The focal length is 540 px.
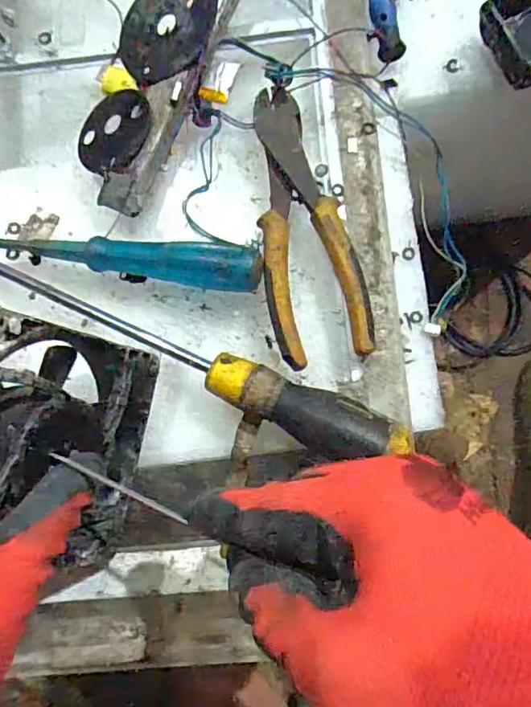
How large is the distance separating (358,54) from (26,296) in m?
0.267

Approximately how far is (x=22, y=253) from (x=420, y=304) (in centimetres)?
25.7

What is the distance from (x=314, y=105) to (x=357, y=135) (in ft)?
0.126

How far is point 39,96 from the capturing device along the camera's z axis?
0.362 meters

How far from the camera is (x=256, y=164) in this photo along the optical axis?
346 mm

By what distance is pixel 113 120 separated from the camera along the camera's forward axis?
342mm

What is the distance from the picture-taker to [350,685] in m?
0.142

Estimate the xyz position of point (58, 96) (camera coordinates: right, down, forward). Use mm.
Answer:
(-138, -171, 361)

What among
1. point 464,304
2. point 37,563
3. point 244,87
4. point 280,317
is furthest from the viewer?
point 464,304

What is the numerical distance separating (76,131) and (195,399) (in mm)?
192

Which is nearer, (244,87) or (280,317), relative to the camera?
(280,317)

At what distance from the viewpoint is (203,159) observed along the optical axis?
0.346m

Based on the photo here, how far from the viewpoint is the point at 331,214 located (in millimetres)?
324

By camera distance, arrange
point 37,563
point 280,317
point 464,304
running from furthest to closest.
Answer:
point 464,304 > point 280,317 > point 37,563

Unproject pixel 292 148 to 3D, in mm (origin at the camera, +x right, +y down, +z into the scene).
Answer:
(17, -127, 334)

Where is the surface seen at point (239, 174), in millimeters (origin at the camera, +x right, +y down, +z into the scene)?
(-17, -115, 347)

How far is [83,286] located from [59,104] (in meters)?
0.125

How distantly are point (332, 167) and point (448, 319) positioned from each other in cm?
31.4

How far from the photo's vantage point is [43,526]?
0.757 feet

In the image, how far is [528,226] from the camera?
58.8 centimetres

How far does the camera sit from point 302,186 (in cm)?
33.0

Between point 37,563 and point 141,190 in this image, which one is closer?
point 37,563
